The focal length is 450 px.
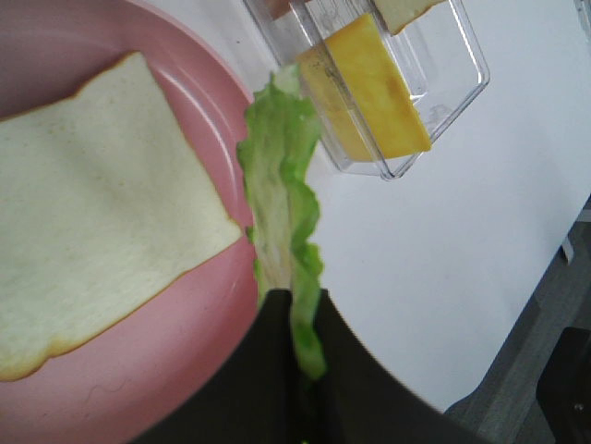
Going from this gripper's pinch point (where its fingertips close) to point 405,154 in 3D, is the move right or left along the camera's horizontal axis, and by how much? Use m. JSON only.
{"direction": "right", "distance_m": 0.065}

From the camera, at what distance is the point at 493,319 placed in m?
0.440

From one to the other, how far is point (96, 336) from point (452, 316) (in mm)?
304

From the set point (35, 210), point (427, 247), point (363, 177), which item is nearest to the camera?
point (35, 210)

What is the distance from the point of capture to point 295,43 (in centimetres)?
26.8

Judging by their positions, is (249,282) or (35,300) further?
(249,282)

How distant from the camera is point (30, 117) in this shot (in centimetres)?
19.2

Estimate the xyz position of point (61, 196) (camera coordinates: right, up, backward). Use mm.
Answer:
(-99, 2, -195)

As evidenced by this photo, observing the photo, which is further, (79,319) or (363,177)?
(363,177)

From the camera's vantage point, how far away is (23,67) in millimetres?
206

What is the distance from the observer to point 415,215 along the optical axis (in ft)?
1.223

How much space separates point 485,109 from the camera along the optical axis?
428mm

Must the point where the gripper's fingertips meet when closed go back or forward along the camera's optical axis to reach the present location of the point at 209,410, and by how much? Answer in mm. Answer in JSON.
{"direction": "back", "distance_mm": 53}

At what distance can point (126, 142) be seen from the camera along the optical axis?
0.212 m

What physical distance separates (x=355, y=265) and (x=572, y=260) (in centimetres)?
202.1

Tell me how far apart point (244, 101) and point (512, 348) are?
1.815 meters

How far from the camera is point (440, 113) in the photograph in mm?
336

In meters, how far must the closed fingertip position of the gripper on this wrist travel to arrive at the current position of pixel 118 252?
0.120

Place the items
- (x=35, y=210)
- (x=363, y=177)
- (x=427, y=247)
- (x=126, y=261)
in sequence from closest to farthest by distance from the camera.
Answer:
(x=35, y=210) → (x=126, y=261) → (x=363, y=177) → (x=427, y=247)

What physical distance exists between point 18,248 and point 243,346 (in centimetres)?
14.2

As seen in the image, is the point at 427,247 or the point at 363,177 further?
the point at 427,247

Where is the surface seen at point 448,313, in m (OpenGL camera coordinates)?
(0.135, -0.097, -0.400)

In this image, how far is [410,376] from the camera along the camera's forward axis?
1.220 ft

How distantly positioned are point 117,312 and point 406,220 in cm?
23.5

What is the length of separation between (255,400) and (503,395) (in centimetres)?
193.6

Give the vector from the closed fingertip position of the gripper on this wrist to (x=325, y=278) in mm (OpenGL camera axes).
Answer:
(22, -22, -198)

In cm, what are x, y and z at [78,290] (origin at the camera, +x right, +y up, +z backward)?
(-9.4, -3.9, -20.1)
